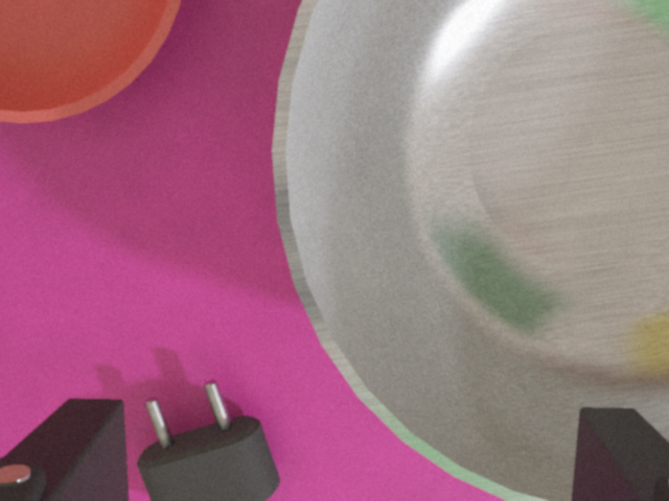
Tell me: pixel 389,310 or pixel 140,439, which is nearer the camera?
Going with pixel 389,310.
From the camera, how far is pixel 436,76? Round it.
22 cm or so.
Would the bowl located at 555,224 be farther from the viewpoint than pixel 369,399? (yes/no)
yes
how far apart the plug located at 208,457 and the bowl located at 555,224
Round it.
I get 13 cm.
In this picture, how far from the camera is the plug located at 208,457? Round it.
Maybe 23 cm.
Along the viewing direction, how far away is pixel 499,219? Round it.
Maybe 23 cm.
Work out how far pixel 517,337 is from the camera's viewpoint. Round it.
It's about 23 cm away.
